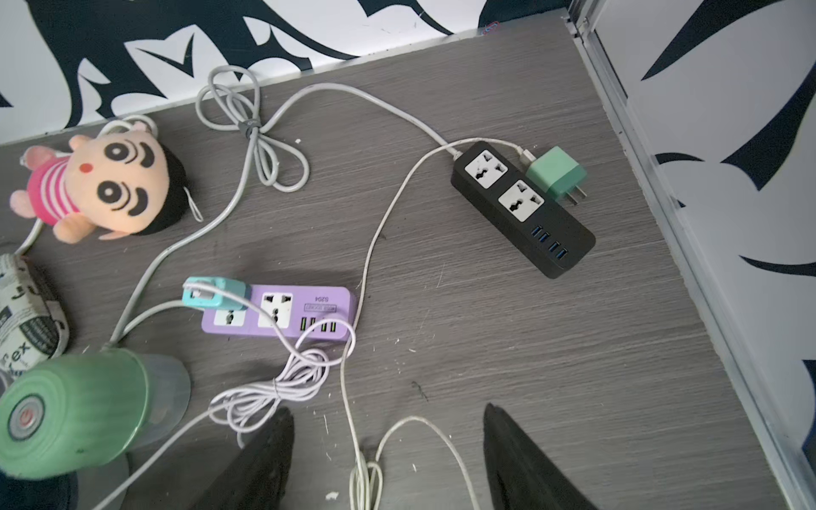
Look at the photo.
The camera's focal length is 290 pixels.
Operator: What's the camera depth reading for the purple power strip at pixel 282,311?
Robot: 29.3 centimeters
Operator: Whats the length of the black power strip at pixel 525,207
Robot: 15.8 centimeters
Operator: For this photo, is the black power strip at pixel 525,207 or the mint green grinder closer to the camera?
Robot: the mint green grinder
Operator: What width must the gripper clear to close on the green adapter at pixel 556,172?
Robot: 4.6 centimeters
Operator: Can u tell how long the green adapter at pixel 556,172 is
Robot: 6.8 centimeters
